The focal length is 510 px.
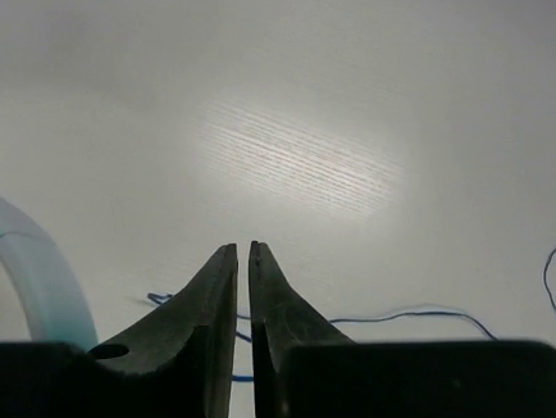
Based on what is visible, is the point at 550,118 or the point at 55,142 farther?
the point at 550,118

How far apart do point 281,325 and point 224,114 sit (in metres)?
0.33

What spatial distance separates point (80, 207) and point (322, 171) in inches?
7.51

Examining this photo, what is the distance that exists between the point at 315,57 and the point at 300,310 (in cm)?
36.0

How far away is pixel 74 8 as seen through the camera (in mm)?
381

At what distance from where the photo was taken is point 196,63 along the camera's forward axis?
399 mm

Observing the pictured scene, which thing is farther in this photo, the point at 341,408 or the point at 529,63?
the point at 529,63

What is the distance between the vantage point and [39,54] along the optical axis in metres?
0.37

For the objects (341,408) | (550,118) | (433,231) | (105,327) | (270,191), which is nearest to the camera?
(341,408)

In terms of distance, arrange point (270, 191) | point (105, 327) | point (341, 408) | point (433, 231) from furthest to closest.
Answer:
point (433, 231)
point (270, 191)
point (105, 327)
point (341, 408)

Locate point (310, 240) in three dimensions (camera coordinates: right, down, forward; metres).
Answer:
(0.026, 0.025, 0.409)

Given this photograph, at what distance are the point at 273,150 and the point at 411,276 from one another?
6.11 inches

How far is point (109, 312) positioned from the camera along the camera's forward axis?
370mm

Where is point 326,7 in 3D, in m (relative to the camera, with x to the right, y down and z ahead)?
(0.041, -0.173, 0.429)

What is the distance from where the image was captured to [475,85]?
1.495 ft

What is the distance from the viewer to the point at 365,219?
0.42m

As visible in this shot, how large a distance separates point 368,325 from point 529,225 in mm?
176

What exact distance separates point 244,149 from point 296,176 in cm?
4.8

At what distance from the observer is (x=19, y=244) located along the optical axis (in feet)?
0.47

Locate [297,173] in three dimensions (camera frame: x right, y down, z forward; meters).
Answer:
(0.016, -0.029, 0.411)

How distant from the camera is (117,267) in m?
0.37

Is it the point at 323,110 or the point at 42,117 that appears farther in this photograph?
the point at 323,110

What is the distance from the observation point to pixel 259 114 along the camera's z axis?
40.8 cm
